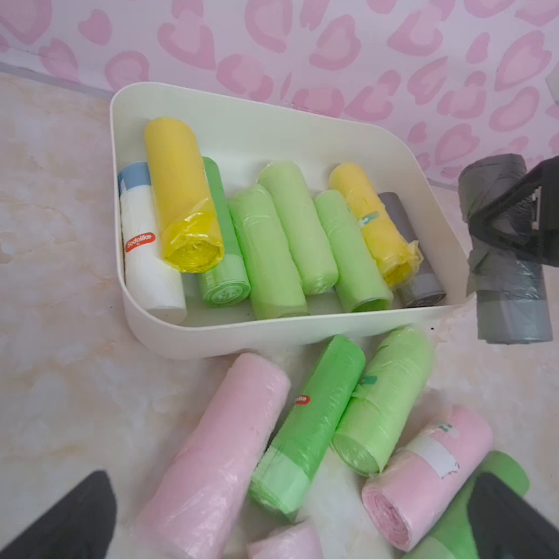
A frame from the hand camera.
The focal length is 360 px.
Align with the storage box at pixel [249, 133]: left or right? With the gripper as reference, the storage box at pixel [249, 133] sits to the left.
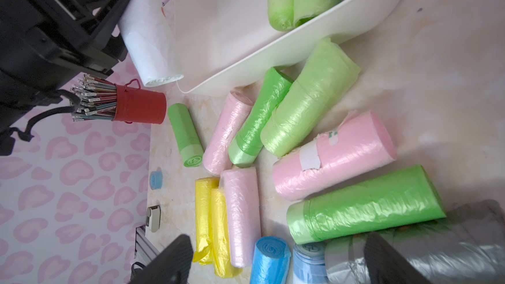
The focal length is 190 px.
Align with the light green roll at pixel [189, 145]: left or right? With the gripper as reference, the light green roll at pixel [189, 145] sits to the left.
